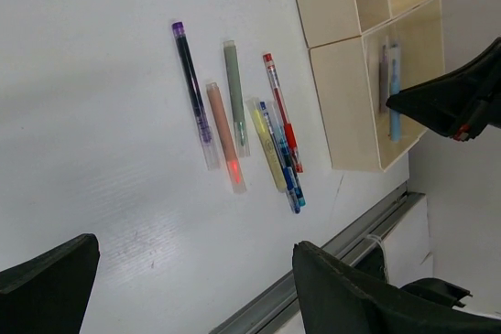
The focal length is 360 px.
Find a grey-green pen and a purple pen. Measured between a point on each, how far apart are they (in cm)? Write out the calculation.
Grey-green pen: at (231, 58), depth ≈ 36.2 cm
Purple pen: at (206, 137), depth ≈ 35.9 cm
Offset in the image plane ≈ 8.5 cm
Depth offset = 36.2 - 35.9 = 0.3 cm
Straight-line distance = sqrt(offset in the image plane^2 + depth offset^2) = sqrt(8.5^2 + 0.3^2) = 8.5 cm
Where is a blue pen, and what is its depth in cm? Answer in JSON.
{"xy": [282, 145], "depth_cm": 42.8}
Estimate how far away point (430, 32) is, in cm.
52.7
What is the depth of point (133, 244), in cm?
32.5
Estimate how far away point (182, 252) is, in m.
0.361
